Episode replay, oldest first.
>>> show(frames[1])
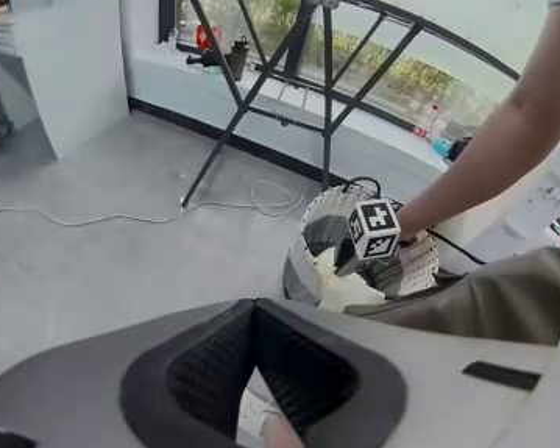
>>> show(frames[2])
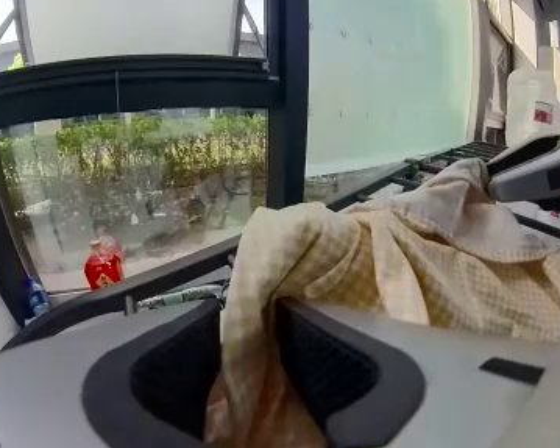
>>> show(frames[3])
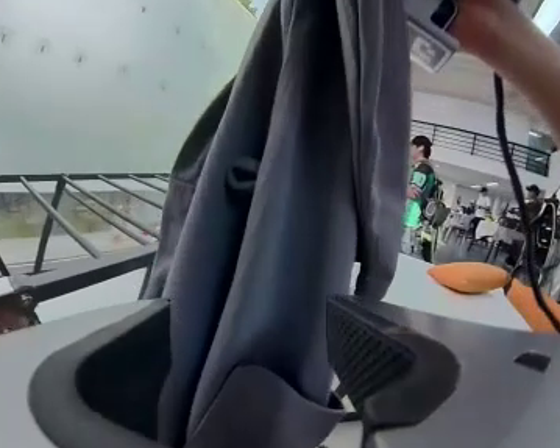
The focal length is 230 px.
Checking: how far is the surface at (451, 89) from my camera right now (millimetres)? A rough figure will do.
2507

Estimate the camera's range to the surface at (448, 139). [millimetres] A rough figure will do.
5775

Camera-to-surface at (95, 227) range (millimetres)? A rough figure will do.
916

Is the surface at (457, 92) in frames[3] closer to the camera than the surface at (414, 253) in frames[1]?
No

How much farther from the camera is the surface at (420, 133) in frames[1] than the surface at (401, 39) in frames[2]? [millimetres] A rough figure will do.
316

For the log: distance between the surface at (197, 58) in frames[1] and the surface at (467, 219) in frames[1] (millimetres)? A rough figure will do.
1681

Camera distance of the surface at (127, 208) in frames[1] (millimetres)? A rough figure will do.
858

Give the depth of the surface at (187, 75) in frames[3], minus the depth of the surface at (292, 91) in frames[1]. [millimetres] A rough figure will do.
-159

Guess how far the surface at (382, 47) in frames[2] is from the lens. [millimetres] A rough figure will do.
798

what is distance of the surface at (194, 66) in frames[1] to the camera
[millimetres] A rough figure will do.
1065

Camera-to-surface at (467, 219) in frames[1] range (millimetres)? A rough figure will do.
1029

